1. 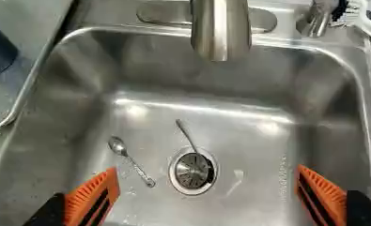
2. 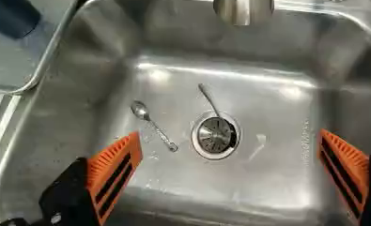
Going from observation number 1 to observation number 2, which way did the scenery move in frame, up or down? up
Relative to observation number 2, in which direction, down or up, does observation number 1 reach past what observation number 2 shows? up
